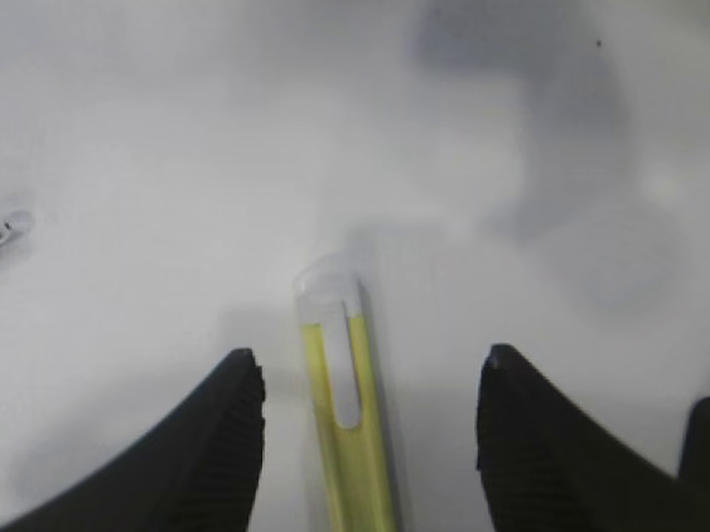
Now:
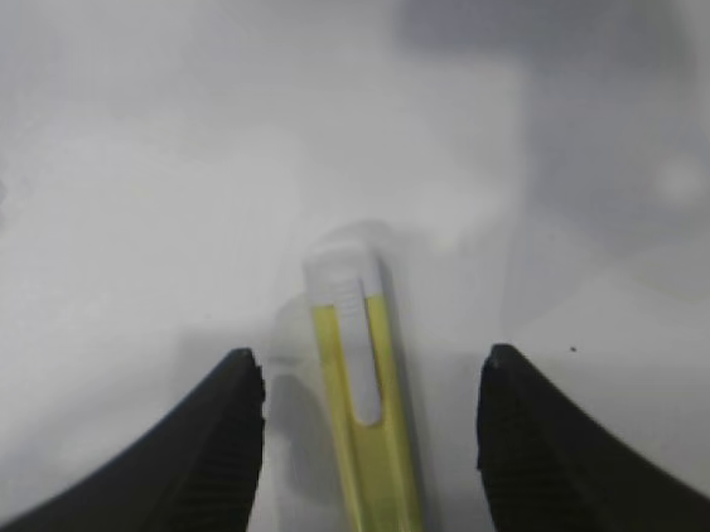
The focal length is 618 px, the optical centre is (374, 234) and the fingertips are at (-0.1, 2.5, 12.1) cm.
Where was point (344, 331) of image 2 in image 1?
[328, 346]
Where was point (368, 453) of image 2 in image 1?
[349, 455]
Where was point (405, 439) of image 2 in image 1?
[381, 443]
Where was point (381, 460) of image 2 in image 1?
[360, 462]
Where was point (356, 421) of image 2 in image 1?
[338, 425]
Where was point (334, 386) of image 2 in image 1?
[319, 395]
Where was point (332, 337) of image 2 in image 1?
[317, 351]
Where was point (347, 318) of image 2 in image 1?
[331, 335]
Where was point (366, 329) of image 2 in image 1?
[347, 346]
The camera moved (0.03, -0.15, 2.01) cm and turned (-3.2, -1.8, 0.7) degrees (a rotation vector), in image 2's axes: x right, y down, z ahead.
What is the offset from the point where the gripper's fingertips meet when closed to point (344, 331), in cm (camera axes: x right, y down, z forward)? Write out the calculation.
Match in image 1: (328, 346)
Lens distortion: small
Corrected for the turn = (328, 346) rotated by (3.2, 1.8, -0.7) degrees = (349, 311)
Disparity in y = 311 - 331 = -20 px
Pixels from centre = 311 - 234 = 77 px
Depth = (focal length * move down - pixels from centre * move ahead) / disparity = (618 * (-0.15) - 77 * 2.01) / (-20) = (-92.7 - 154.77) / (-20) = -247.47 / (-20) = 12.4 cm
Right of the camera = (x - centre x) * depth / focal length = (344 - 374) * 12.4 / 618 = -0.6 cm
Down from the camera = (y - centre y) * depth / focal length = (331 - 234) * 12.4 / 618 = 1.9 cm
Offset = (right, down, depth) - fingertips = (-0.6, 1.9, 12.4) - (-0.1, 2.5, 12.1) = (-0.5, -0.6, 0.3) cm
Would the fingertips close on that exact spot? maybe
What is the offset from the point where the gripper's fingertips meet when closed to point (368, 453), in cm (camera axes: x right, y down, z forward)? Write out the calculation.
Match in image 1: (349, 455)
Lens distortion: small
Corrected for the turn = (349, 455) rotated by (3.2, 1.8, -0.7) degrees = (371, 417)
Disparity in y = 417 - 453 = -36 px
Pixels from centre = 417 - 234 = 183 px
Depth = (focal length * move down - pixels from centre * move ahead) / disparity = (618 * (-0.15) - 183 * 2.01) / (-36) = (-92.7 - 367.83) / (-36) = -460.53 / (-36) = 12.8 cm
Right of the camera = (x - centre x) * depth / focal length = (368 - 374) * 12.8 / 618 = -0.1 cm
Down from the camera = (y - centre y) * depth / focal length = (453 - 234) * 12.8 / 618 = 4.5 cm
Offset = (right, down, depth) - fingertips = (-0.1, 4.5, 12.8) - (-0.1, 2.5, 12.1) = (0.0, 2.0, 0.7) cm
Would the fingertips close on that exact spot? no
